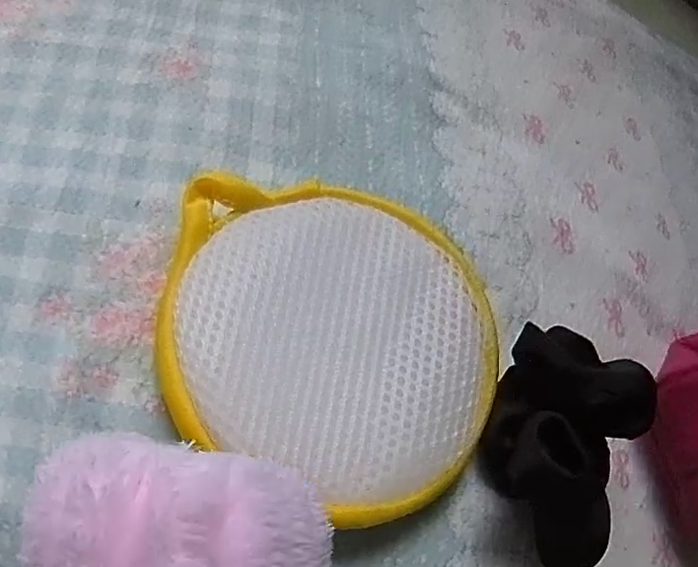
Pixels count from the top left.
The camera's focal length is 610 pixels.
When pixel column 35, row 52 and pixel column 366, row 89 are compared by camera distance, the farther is pixel column 366, row 89.
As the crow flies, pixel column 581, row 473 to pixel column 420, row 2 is 22.7 cm.
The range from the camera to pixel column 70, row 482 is 7.1 cm.
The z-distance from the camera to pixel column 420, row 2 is 28.4 cm.
